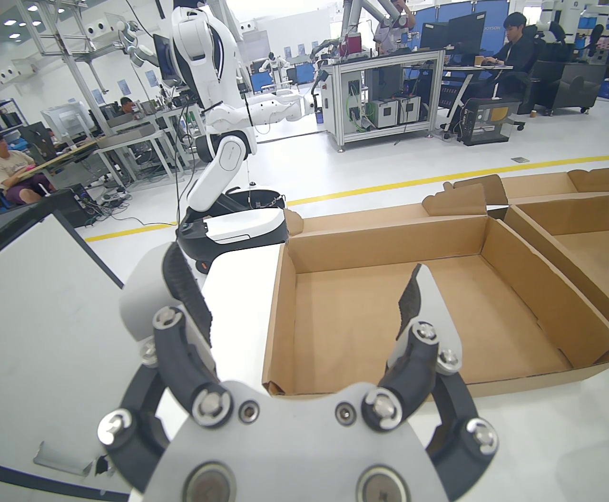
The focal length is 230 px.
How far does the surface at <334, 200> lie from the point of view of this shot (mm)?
2066 mm

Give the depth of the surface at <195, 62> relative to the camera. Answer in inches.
33.2 in

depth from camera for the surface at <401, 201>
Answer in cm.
188.9 cm

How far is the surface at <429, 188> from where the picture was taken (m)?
1.958 m

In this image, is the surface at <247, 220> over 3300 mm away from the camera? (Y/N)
N

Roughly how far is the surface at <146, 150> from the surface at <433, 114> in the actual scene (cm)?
429.4 cm

